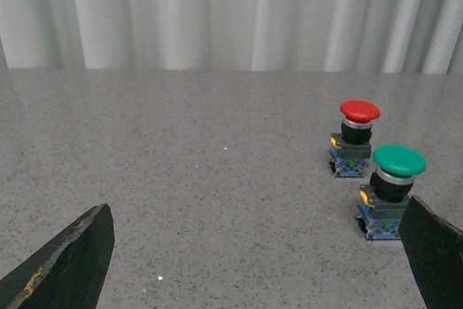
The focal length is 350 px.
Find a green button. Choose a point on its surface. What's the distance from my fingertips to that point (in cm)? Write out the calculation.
Where the fingertips would meet: at (250, 212), depth ≈ 10.2 cm
Green button: at (401, 161), depth ≈ 26.8 cm
Ahead = object depth - fingertip depth = 26.8 - 10.2 = 16.6 cm
Right of the fingertips ≈ 13.0 cm
Down from the fingertips ≈ -0.3 cm
Total distance = sqrt(ahead^2 + right^2 + down^2) = sqrt(16.6^2 + 13.0^2 + (-0.3)^2) = 21.1 cm
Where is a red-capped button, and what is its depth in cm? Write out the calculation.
Location: (358, 111)
Edge pixels: (342, 112), (379, 112)
Apparent span = 379 - 342 = 37 px
Actual span ≈ 3.5 cm
Depth = focal length * actual span / apparent span = 350 * 3.5 / 37 = 33.1 cm
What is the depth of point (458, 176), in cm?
37.9
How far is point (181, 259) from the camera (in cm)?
27.7
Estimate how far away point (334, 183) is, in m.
0.366
